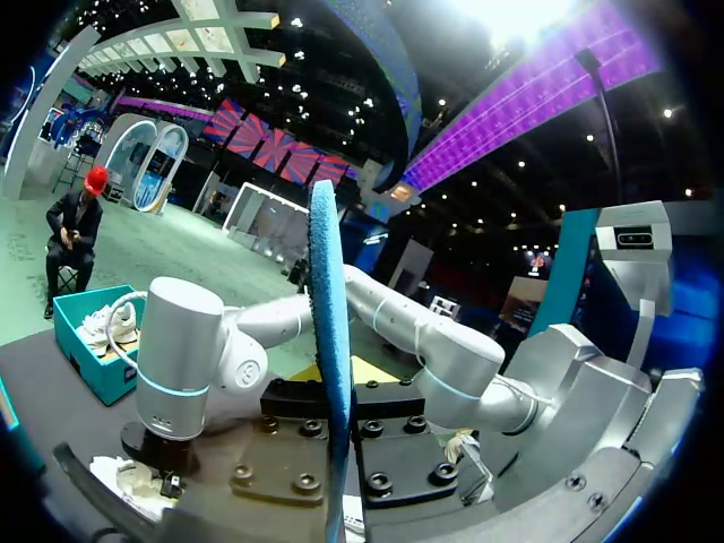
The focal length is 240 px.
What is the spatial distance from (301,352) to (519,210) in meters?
6.534

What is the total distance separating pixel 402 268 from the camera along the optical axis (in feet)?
22.371

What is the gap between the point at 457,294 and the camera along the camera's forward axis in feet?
21.934

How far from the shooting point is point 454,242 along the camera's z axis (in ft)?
22.499

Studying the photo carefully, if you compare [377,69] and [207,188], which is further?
[207,188]

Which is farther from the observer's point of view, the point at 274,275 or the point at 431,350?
the point at 274,275

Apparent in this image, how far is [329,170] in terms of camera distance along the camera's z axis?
708.1cm

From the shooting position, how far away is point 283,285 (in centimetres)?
555.7

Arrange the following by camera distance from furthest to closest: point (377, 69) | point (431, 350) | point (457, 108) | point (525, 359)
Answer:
point (457, 108) → point (377, 69) → point (525, 359) → point (431, 350)

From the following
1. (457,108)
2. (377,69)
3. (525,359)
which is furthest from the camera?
(457,108)

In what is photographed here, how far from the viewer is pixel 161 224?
4512mm

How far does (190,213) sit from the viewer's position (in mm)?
6781

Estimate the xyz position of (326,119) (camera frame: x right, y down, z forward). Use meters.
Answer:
(-0.786, -4.368, 5.904)

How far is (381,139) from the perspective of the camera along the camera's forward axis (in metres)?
5.818

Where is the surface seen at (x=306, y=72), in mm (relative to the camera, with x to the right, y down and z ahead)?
(-1158, -4811, 4270)

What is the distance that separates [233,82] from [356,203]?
5.688m

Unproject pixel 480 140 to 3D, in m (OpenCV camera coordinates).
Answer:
(2.625, -2.692, 3.931)

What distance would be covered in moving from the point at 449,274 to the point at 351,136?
198.02 inches

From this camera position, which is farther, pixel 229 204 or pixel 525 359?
pixel 229 204

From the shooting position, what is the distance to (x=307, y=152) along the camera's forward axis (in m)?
6.956

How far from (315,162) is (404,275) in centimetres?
448.4

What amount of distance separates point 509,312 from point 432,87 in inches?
232.38

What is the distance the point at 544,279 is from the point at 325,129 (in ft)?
25.838
